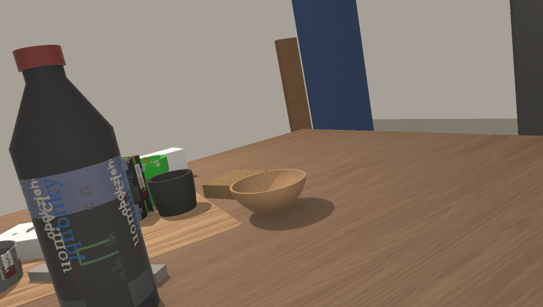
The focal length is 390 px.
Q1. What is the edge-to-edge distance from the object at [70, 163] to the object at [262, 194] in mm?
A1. 135 millimetres

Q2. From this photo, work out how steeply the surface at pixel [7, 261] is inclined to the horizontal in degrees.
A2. 86°

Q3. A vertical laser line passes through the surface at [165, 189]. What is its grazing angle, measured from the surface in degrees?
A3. 2°

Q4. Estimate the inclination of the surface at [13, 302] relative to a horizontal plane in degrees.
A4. 0°

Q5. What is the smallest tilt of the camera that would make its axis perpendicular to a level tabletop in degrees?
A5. 79°

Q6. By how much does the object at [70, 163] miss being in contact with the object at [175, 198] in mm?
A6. 183 millimetres

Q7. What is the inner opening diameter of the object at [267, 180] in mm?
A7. 87 millimetres

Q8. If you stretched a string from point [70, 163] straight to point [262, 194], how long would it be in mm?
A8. 212 millimetres

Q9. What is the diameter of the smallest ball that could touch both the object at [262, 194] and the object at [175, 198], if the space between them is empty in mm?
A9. 80 millimetres

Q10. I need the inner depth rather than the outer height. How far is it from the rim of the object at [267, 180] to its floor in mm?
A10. 32 millimetres

